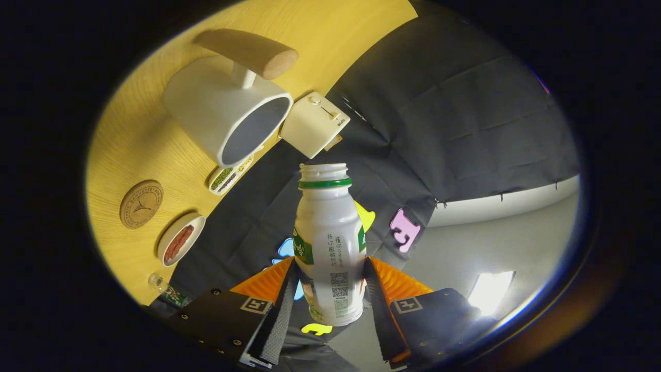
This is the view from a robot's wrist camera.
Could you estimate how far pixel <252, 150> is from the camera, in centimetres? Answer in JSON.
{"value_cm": 13.7}

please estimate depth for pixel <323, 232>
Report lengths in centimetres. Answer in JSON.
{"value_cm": 10.3}

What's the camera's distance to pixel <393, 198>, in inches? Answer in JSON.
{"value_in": 51.8}

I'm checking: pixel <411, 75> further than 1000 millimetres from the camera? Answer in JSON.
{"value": false}

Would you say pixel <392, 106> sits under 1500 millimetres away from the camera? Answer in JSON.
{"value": true}

